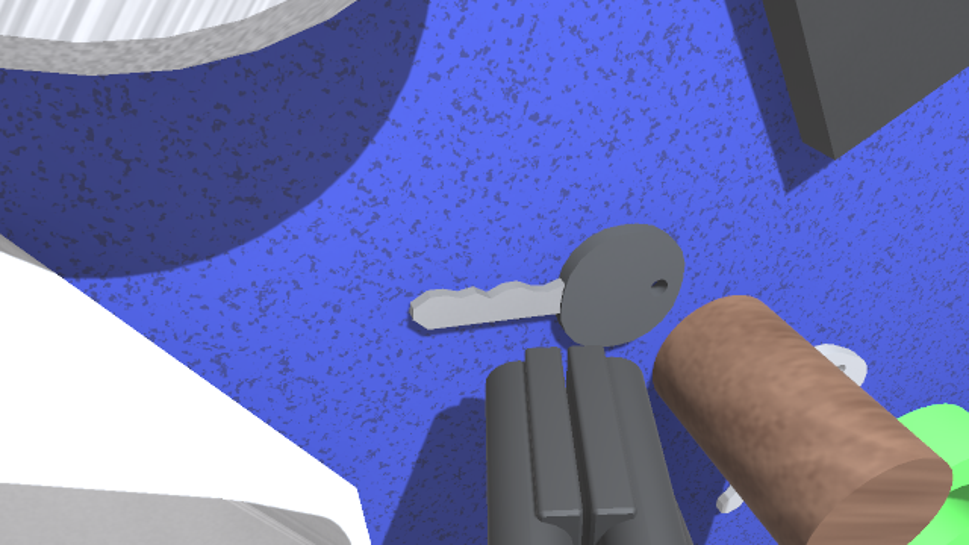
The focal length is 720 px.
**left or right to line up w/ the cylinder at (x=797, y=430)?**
right

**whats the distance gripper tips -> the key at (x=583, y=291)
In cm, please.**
2.4 centimeters

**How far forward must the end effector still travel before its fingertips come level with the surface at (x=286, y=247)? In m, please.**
0.011 meters

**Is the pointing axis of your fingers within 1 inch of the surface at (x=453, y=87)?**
no

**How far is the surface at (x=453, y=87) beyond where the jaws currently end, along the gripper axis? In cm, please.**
2.1 centimeters

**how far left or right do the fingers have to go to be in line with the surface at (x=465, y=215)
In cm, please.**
left: 1.6 centimeters

